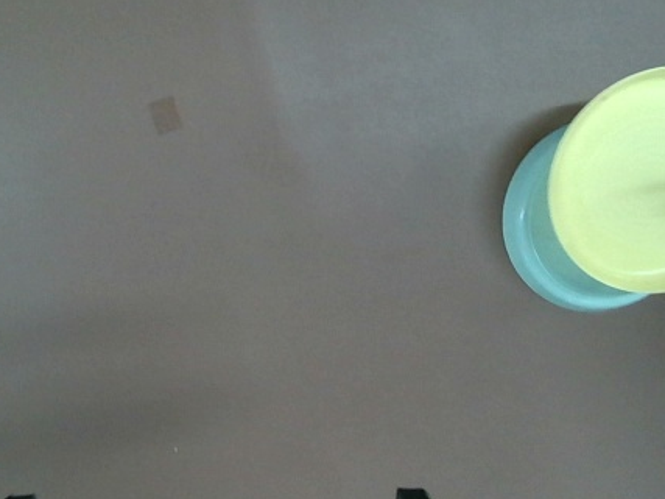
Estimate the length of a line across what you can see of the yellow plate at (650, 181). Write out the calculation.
Physical size ≈ 16.5 cm
Endpoints: (650, 70), (650, 292)
Size in the image = 292 - 70 = 222 px
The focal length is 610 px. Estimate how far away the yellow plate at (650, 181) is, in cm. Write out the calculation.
Depth = focal length * physical size / size in the image = 610 * 16.5 / 222 = 45.3 cm
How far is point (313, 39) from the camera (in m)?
0.53
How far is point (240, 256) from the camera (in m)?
0.56
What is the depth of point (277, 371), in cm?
58.0
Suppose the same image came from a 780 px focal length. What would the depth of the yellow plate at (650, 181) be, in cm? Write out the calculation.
Depth = focal length * physical size / size in the image = 780 * 16.5 / 222 = 58.0 cm
